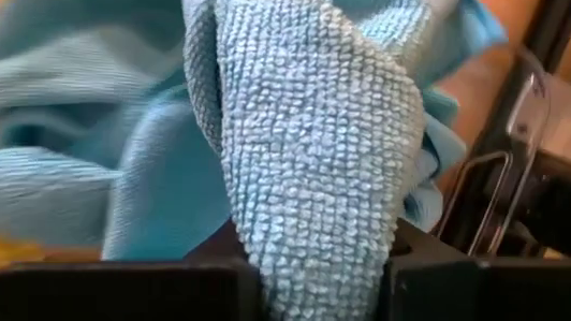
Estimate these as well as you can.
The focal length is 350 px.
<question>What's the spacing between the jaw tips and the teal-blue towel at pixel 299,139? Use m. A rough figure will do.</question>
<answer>0.05 meters.</answer>
